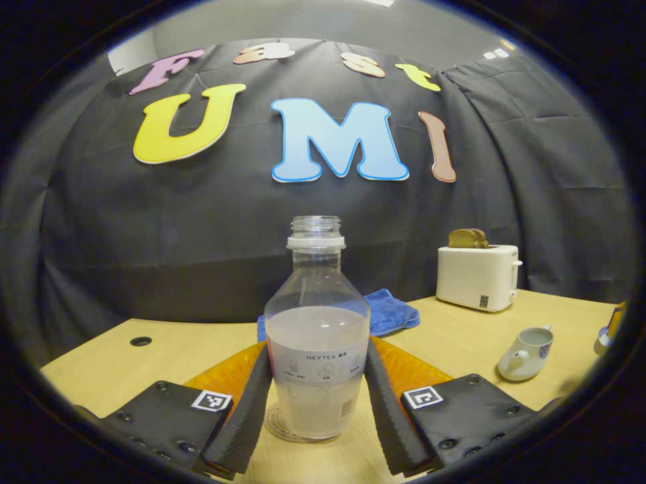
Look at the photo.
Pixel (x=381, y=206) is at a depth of 19.6 in.
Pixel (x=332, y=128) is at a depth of 18.3 in.
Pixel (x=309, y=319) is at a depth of 3.9 in.
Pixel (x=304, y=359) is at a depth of 3.7 in.
